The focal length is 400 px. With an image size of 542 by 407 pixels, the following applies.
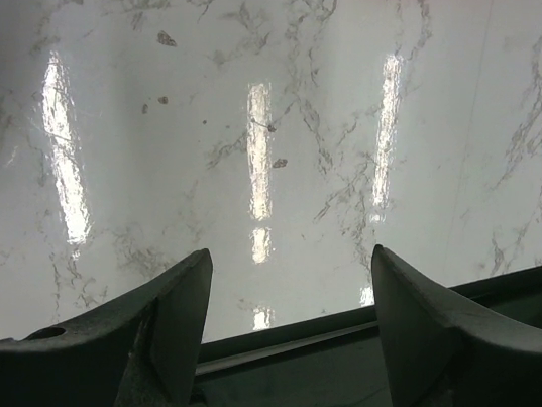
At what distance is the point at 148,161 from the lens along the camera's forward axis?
24.9 cm

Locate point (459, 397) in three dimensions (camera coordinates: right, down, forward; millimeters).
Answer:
(34, 35, 69)

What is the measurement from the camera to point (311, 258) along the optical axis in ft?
1.03

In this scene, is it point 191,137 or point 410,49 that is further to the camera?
point 410,49

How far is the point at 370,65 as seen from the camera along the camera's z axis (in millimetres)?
274

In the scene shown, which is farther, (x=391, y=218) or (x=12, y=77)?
(x=391, y=218)

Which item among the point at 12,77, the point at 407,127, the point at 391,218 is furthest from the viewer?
the point at 391,218

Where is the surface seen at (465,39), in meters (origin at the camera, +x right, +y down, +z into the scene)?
(0.148, -0.124, 0.291)

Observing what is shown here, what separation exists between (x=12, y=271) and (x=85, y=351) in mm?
223

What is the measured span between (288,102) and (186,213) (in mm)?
100

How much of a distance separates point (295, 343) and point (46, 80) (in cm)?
26.6

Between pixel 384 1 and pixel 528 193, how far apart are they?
24.3 cm

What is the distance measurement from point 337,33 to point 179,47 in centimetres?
10.3

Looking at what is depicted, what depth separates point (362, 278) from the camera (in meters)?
0.34

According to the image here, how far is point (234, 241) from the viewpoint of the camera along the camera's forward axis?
287 mm

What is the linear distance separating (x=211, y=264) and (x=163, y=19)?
0.15 m

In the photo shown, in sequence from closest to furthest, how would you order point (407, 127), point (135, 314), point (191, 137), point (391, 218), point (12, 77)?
1. point (135, 314)
2. point (12, 77)
3. point (191, 137)
4. point (407, 127)
5. point (391, 218)

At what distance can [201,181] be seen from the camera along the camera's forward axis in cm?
26.4

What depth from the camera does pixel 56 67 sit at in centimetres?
21.7

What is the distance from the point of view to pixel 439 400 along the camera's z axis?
0.08 meters

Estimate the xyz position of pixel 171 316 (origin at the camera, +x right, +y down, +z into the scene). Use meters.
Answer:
(-0.025, 0.029, 0.102)

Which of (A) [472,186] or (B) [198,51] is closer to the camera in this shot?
(B) [198,51]

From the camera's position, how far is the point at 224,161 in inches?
10.40
